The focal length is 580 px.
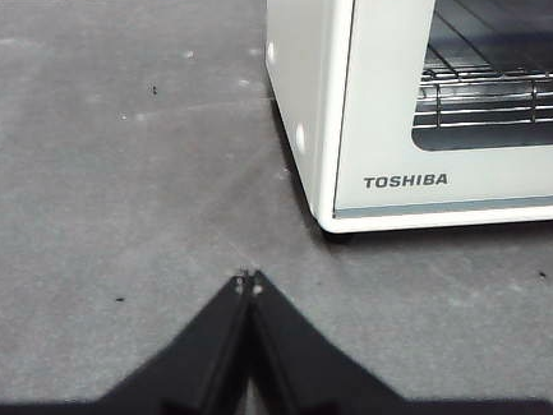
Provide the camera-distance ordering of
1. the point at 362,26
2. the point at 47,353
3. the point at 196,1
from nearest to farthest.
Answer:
the point at 362,26 → the point at 47,353 → the point at 196,1

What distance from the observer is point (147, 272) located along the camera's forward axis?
300 mm

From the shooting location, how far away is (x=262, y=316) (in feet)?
0.349

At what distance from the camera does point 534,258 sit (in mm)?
317

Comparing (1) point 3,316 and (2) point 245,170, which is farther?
(2) point 245,170

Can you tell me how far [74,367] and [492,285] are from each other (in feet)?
0.665

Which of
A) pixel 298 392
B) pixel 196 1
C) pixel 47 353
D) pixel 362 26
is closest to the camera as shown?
pixel 298 392

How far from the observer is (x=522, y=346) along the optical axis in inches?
10.59

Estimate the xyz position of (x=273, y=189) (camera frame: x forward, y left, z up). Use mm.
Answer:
(362, 2, 11)

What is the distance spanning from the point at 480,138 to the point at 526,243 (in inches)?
3.46

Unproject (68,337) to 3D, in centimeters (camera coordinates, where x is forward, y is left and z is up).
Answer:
(26.5, 9.5, -5.9)

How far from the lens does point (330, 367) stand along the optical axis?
3.50 inches

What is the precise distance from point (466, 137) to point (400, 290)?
0.270 ft

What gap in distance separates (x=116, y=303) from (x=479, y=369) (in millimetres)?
168

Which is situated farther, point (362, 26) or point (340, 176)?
point (340, 176)

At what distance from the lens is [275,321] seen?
0.105 m

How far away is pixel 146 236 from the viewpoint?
32.4cm

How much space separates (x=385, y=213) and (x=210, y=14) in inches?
16.73

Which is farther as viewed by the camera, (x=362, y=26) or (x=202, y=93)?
(x=202, y=93)

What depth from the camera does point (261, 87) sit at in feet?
1.577

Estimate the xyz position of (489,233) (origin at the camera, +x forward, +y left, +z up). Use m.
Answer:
(0.333, -0.119, -0.014)

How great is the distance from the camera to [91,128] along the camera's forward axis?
0.421 m

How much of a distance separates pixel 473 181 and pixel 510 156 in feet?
0.066
